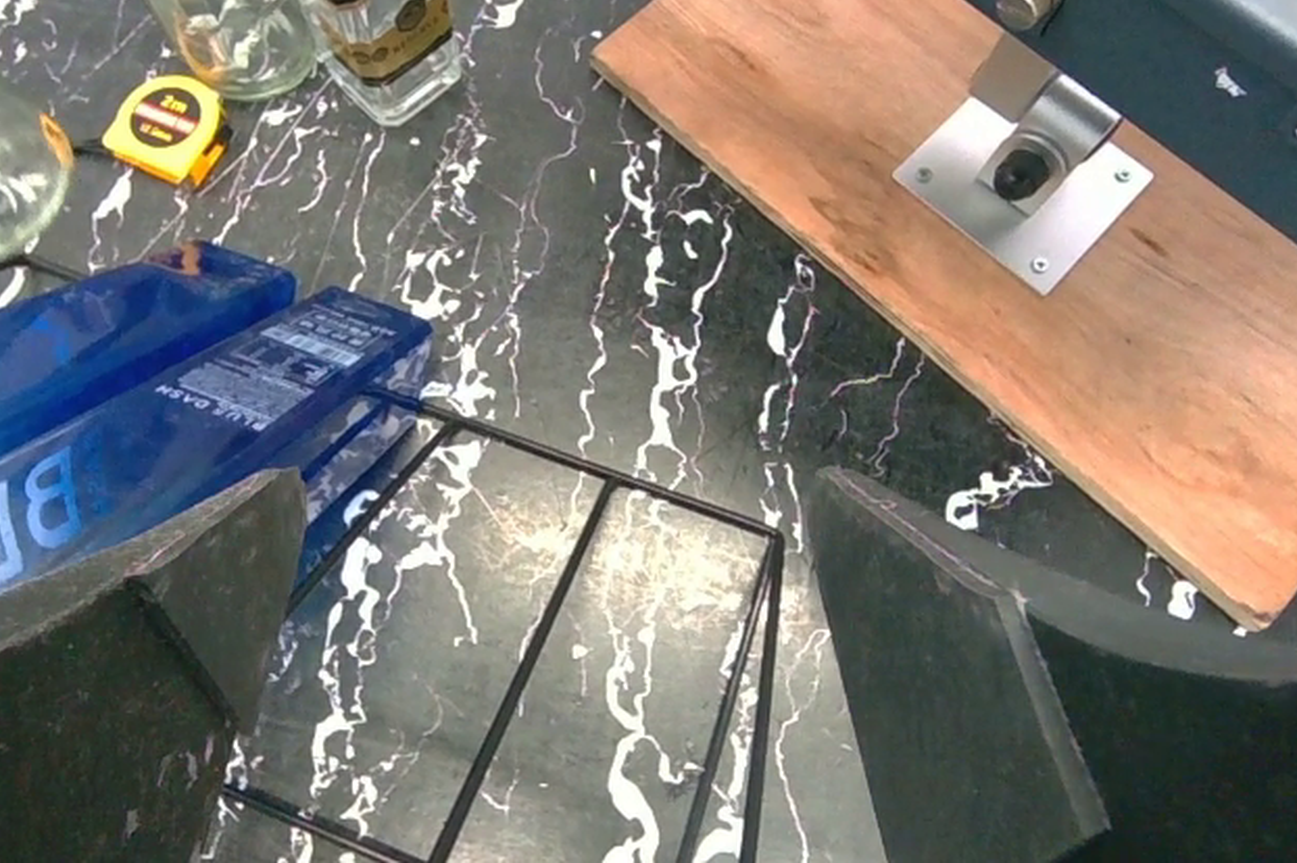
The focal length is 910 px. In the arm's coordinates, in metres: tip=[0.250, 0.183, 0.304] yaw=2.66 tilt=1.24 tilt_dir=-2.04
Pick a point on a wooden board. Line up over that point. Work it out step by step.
Wooden board: at (1206, 378)
Going straight down, the gripper lands at: (587, 636)
Offset right in the picture ≈ 0.309 m
Offset up in the picture ≈ 0.115 m
Picture right, in the arm's axes = (cos(yaw), sin(yaw)) = (cos(2.66), sin(2.66)) = (-0.886, 0.463)
Picture up, in the arm's axes = (-sin(yaw), cos(yaw)) = (-0.463, -0.886)
Move = offset right × picture right + offset up × picture up = 0.309 × (-0.886, 0.463) + 0.115 × (-0.463, -0.886) = (-0.327, 0.041) m
Target = tip + move = (0.250, 0.183) + (-0.327, 0.041) = (-0.077, 0.224) m
Distance to move = √((-0.327)² + 0.041²) = 0.330 m
Lined up before moving (within 0.02 m)? 0.330 ≥ 0.02, so no
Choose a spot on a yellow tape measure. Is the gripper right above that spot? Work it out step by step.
Yellow tape measure: at (169, 134)
Going straight down, the gripper lands at: (587, 636)
Offset right in the picture ≈ -0.221 m
Offset up in the picture ≈ 0.264 m
Picture right, in the arm's axes = (cos(yaw), sin(yaw)) = (cos(2.66), sin(2.66)) = (-0.886, 0.463)
Picture up, in the arm's axes = (-sin(yaw), cos(yaw)) = (-0.463, -0.886)
Move = offset right × picture right + offset up × picture up = -0.221 × (-0.886, 0.463) + 0.264 × (-0.463, -0.886) = (0.074, -0.336) m
Target = tip + move = (0.250, 0.183) + (0.074, -0.336) = (0.324, -0.153) m
Distance to move = √(0.074² + (-0.336)²) = 0.344 m
Lined up (within 0.02 m)? 0.344 ≥ 0.02, so no
